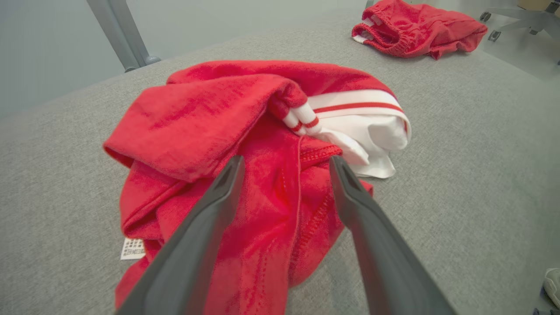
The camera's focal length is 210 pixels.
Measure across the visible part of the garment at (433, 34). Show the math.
Actual size: about 18.5 cm
Edge pixels: (362, 22), (479, 42)
Apparent size = sqrt((479 - 362)^2 + (42 - 22)^2) = 119 px
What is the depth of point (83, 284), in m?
0.118
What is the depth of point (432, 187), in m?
0.174
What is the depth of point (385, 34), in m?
0.308
